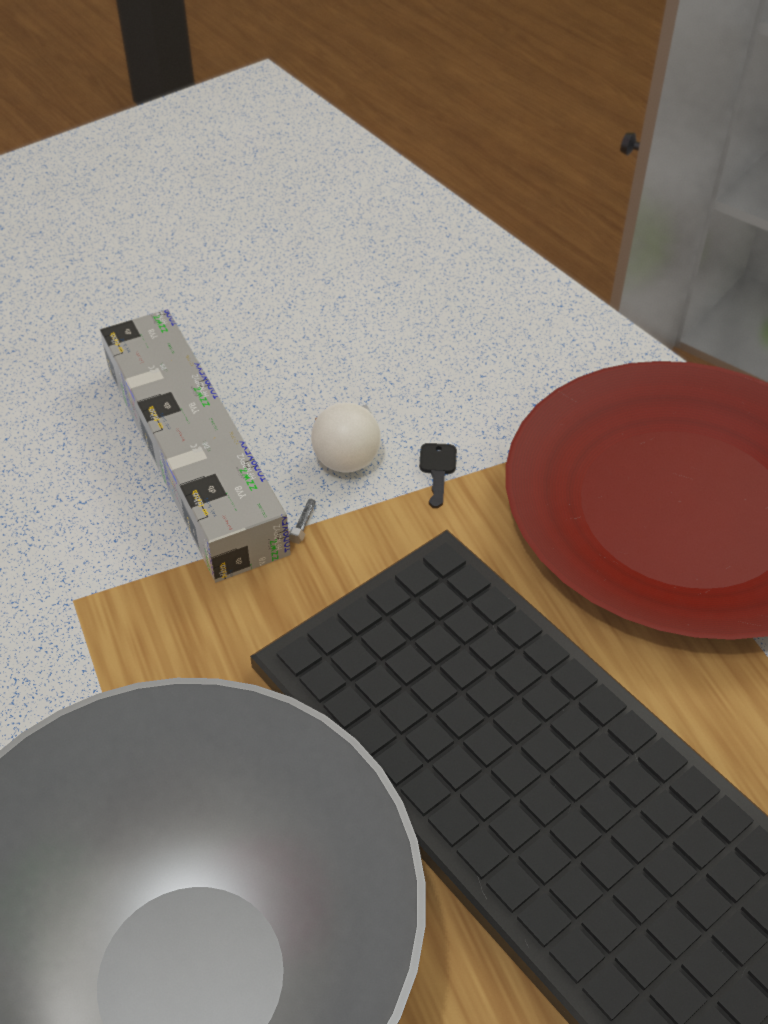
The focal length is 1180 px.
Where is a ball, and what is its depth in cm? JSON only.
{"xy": [345, 437], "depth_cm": 65.4}
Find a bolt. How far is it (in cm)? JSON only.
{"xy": [302, 522], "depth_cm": 65.0}
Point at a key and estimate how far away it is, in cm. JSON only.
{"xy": [437, 467], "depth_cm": 68.2}
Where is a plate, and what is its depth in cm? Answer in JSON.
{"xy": [652, 494], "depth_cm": 66.8}
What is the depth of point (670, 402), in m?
0.707
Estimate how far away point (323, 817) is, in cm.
50.4
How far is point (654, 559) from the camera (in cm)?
63.7
